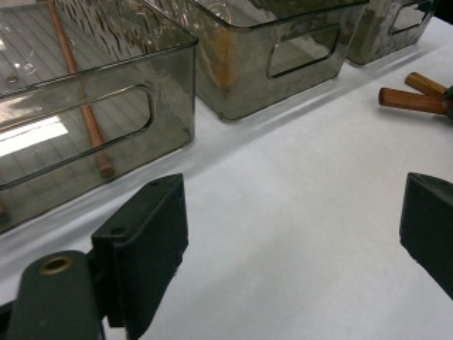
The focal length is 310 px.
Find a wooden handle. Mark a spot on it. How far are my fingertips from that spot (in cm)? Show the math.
Where the fingertips would meet: pixel (296, 190), depth ≈ 11.4 cm
Wooden handle: pixel (394, 98), depth ≈ 29.5 cm
Ahead = object depth - fingertip depth = 29.5 - 11.4 = 18.1 cm
Right of the fingertips ≈ 11.0 cm
Down from the fingertips ≈ -7.7 cm
Total distance = √(ahead² + right² + down²) = √(18.1² + 11.0² + (-7.7)²) = 22.5 cm
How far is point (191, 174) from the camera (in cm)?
20.4
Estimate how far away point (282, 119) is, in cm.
26.0
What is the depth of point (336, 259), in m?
0.181
